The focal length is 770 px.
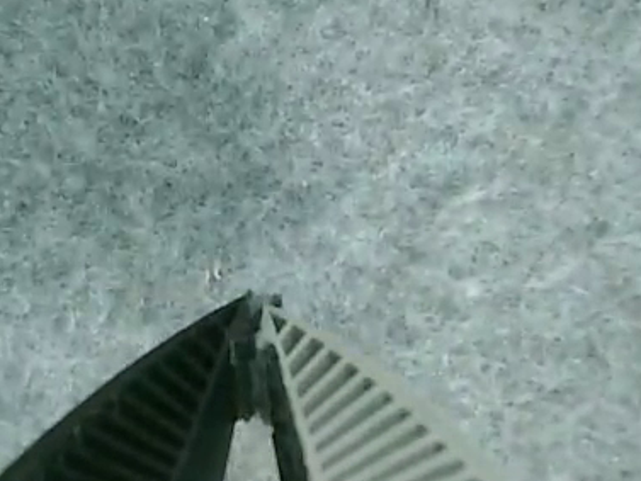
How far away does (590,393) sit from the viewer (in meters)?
0.147

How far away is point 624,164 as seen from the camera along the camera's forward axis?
0.142 metres

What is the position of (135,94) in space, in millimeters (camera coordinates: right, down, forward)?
(-35, -27, 140)

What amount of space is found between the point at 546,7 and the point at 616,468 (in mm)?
86

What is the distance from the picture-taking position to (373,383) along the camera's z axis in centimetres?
10.6

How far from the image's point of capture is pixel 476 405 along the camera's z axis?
0.147 meters

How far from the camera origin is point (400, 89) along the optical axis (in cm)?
14.0

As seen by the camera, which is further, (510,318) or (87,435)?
(510,318)

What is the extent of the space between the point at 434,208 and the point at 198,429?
63 millimetres

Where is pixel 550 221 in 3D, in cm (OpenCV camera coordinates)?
(4.2, -0.4, 14.3)

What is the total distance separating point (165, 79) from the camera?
5.51 inches

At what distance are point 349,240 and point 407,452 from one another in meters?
0.056

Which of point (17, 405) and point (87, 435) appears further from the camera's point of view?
point (17, 405)

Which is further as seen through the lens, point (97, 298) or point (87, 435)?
point (97, 298)

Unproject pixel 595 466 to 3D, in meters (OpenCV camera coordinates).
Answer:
(0.051, 0.042, 0.148)

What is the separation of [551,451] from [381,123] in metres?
0.069

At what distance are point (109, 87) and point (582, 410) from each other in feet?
0.349

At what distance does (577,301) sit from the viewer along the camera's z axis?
145 millimetres

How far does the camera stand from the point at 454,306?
14.5 centimetres

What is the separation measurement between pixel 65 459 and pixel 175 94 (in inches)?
2.86

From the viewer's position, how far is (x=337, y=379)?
108 millimetres
